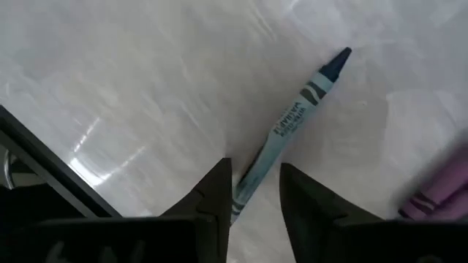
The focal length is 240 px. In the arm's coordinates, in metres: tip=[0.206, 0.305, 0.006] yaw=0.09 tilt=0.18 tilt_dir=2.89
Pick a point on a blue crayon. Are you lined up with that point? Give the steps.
Blue crayon: pixel (292, 123)
Spot straight below the gripper: (260, 173)
Offset right in the picture ~ 0.012 m
Offset up in the picture ~ 0.026 m
Picture right, in the arm's axes = (cos(yaw), sin(yaw)) = (cos(0.09), sin(0.09)) = (0.996, 0.090)
Picture up, in the arm's axes = (-sin(yaw), cos(yaw)) = (-0.090, 0.996)
Move = offset right * picture right + offset up * picture up = 0.012 * (0.996, 0.090) + 0.026 * (-0.090, 0.996) = (0.010, 0.027) m
Goal = tip + move = (0.206, 0.305) + (0.010, 0.027) = (0.216, 0.332) m
Length of the move = sqrt(0.010**2 + 0.027**2) = 0.029 m
Lined up (within 0.02 m)? 0.029 >= 0.02, so no
